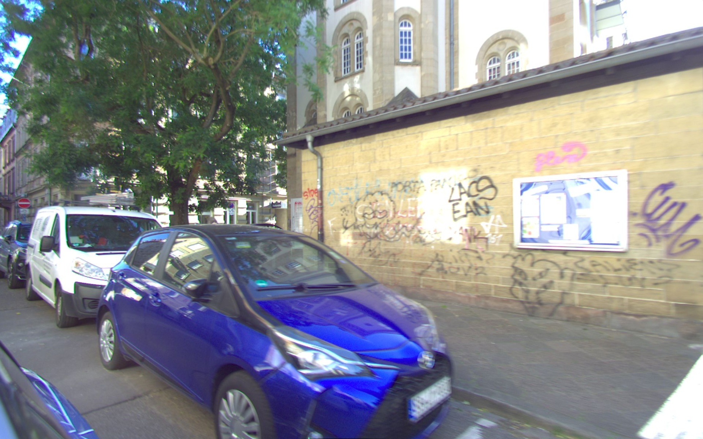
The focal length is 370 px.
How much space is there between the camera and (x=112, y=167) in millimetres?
12393

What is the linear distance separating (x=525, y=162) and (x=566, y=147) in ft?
1.80

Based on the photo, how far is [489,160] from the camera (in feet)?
19.2

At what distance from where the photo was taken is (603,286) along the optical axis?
4841 millimetres

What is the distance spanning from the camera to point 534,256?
5.39 meters

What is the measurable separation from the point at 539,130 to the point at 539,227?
1383 millimetres

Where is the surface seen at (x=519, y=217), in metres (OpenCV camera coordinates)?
(2.57, -0.02, 5.43)

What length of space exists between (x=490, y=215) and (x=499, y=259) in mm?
686

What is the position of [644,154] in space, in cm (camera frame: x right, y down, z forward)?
(375, -78, 459)

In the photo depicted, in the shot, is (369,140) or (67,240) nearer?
(67,240)

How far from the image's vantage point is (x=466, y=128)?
6016mm

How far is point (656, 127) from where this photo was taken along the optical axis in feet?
14.8

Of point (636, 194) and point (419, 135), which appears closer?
point (636, 194)

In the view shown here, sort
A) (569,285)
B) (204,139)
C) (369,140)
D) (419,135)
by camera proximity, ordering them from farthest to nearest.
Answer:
1. (204,139)
2. (369,140)
3. (419,135)
4. (569,285)

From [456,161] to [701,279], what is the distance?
3.39 metres

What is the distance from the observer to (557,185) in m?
5.21

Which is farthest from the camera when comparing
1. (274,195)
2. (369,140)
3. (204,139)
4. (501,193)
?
(274,195)

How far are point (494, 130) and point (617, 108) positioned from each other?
1571 mm

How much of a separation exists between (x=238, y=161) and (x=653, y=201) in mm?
11692

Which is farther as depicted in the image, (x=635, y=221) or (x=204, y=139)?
(x=204, y=139)

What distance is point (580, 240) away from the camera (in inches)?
198

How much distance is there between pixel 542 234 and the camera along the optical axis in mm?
5294

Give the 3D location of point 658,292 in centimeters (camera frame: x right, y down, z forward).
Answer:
(385, 90, 451)
